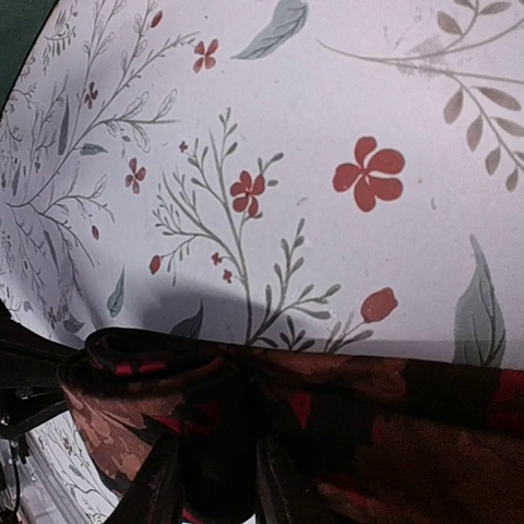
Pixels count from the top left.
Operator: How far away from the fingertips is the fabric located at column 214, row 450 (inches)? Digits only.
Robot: 0.3
